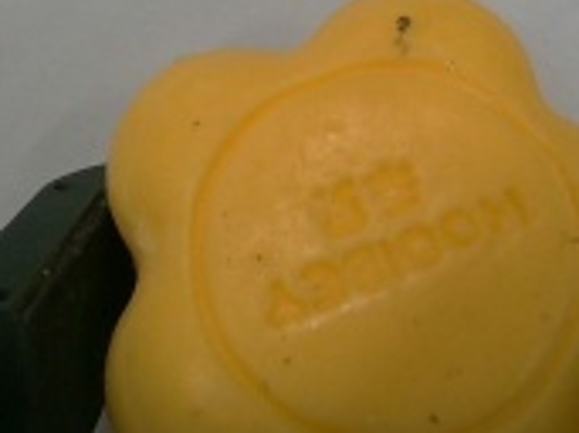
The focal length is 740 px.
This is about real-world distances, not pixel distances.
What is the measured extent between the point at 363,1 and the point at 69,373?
4.7cm

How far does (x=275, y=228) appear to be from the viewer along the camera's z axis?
61 millimetres

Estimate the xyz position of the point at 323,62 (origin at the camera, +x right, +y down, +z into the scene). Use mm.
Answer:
(3, -14, 68)

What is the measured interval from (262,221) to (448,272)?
0.016 m

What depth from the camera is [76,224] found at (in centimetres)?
7.8

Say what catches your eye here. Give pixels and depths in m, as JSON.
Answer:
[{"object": "yellow flower-shaped soap", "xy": [387, 272], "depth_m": 0.060}]

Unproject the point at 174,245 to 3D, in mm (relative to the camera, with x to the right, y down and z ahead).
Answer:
(-10, 2, 63)

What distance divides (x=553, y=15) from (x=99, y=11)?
0.072 m

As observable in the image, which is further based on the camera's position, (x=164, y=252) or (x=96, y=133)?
(x=96, y=133)

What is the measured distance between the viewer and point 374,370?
0.059 meters

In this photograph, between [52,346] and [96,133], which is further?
[96,133]

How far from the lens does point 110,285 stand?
84 mm

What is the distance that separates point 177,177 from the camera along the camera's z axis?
0.065 meters

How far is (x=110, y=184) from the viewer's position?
70 mm

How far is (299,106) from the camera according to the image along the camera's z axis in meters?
0.065

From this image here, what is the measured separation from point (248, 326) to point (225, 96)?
0.071 ft

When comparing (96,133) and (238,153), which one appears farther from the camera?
(96,133)

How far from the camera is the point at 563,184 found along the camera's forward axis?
64 mm
